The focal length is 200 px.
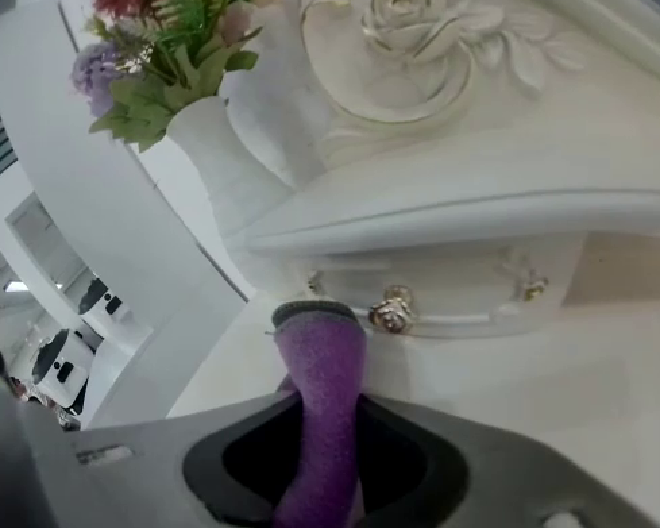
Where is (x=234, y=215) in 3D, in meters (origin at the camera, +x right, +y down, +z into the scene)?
(-0.085, -0.045, 0.172)

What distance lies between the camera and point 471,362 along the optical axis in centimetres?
9.4

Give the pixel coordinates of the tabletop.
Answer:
[559, 390]

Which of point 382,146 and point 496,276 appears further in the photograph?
point 382,146

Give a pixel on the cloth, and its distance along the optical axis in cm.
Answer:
(319, 404), 8.0 cm

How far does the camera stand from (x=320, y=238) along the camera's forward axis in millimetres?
83

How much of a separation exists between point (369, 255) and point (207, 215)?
45.5 centimetres

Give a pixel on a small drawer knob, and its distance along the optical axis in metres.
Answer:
(393,309), 0.093 metres

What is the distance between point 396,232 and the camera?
0.065 metres

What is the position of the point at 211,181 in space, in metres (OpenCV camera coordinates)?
(-0.105, -0.075, 0.164)

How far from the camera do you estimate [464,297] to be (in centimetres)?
8.5

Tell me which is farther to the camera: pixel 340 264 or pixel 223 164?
pixel 223 164

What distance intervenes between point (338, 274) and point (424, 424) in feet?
0.277

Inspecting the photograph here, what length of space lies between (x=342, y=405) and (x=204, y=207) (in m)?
0.470

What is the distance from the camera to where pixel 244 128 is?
0.226 meters

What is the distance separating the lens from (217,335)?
53.6 centimetres

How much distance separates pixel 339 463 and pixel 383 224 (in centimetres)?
10.1

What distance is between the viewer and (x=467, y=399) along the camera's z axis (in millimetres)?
80

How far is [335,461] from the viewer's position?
6.4 centimetres

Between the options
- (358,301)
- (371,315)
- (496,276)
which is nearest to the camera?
(496,276)
